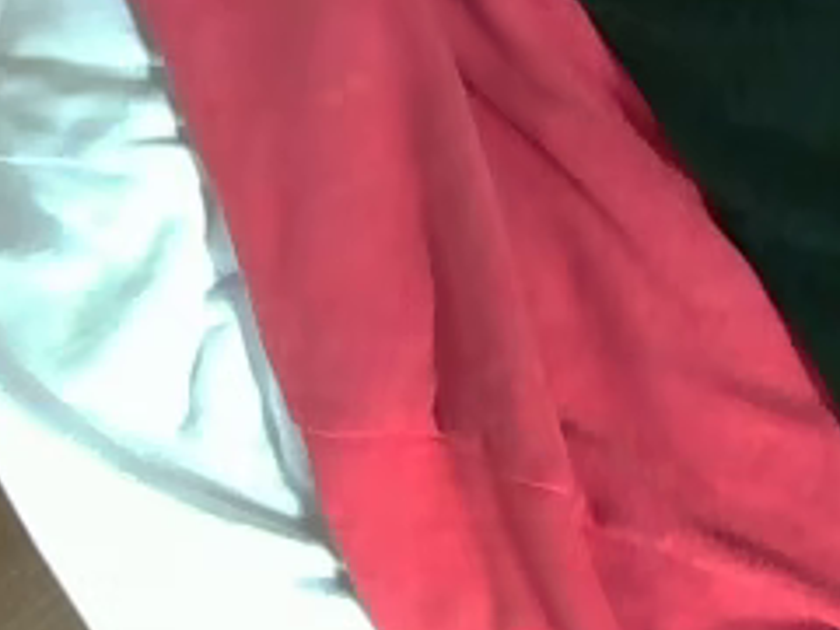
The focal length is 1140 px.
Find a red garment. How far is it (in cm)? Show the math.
Pixel: (642, 579)
Edges: (271, 356), (665, 157)
Size in pixels = sqrt((665 - 271)^2 + (356 - 157)^2) = 441 px
Actual size: about 8.5 cm
Distance = focal length * actual size / size in pixels = 1140 * 8.5 / 441 = 22.0 cm
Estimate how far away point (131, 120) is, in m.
0.232
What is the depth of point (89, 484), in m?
0.248
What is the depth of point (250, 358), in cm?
23.9
